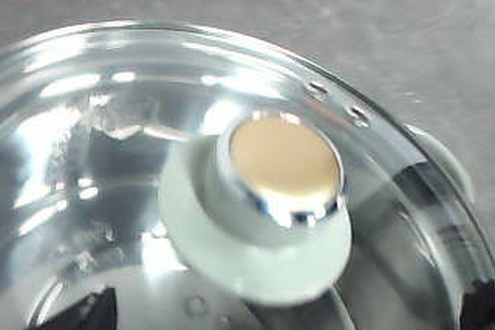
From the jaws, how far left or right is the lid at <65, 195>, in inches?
Left by 4.0 in
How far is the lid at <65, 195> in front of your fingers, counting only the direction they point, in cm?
17.9 cm
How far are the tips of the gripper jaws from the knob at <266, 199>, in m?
0.087 m
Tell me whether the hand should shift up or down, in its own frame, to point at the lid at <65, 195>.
Down
